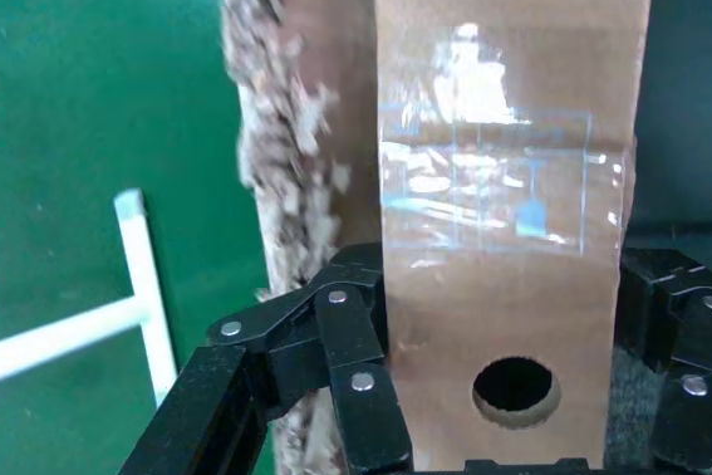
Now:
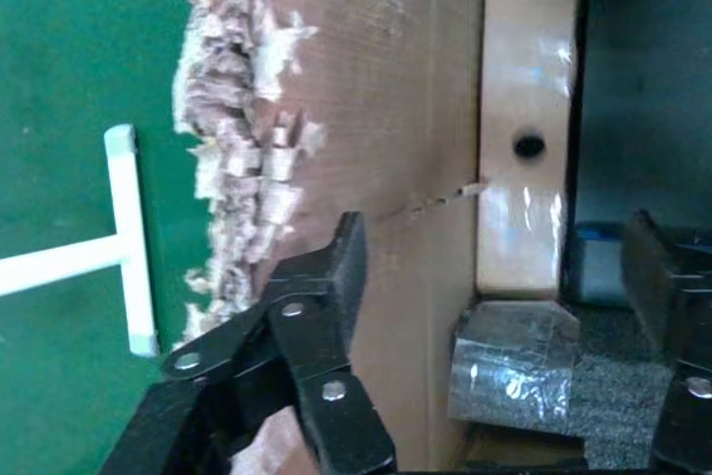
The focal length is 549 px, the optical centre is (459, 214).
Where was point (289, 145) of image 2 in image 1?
[325, 185]
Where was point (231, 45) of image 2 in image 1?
[277, 116]
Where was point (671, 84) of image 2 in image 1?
hidden
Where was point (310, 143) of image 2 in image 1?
[340, 182]
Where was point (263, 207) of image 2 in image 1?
[311, 235]
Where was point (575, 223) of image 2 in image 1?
hidden
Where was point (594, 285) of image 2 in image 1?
hidden
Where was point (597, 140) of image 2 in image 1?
hidden
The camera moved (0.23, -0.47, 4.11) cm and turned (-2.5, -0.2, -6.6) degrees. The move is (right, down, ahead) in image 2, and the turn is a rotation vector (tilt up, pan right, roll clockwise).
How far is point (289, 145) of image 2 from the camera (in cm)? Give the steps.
Same point in image 1: (325, 185)
Lens distortion: small
Corrected for the turn = (325, 185) rotated by (2.5, 0.2, 6.6) degrees = (332, 146)
Disparity in x = 332 - 289 = 43 px
Pixels from centre = 332 - 459 = -127 px
Depth = (focal length * move right - pixels from centre * move ahead) / disparity = (549 * 0.23 - (-127) * 4.11) / 43 = (126.27 - (-521.97)) / 43 = 648.24 / 43 = 15.1 cm
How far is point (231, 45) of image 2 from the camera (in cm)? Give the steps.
Same point in image 1: (277, 116)
Lens distortion: small
Corrected for the turn = (277, 116) rotated by (2.5, 0.2, 6.6) degrees = (291, 71)
Disparity in x = 291 - 231 = 60 px
Pixels from centre = 291 - 459 = -168 px
Depth = (focal length * move right - pixels from centre * move ahead) / disparity = (549 * 0.23 - (-168) * 4.11) / 60 = (126.27 - (-690.48)) / 60 = 816.75 / 60 = 13.6 cm
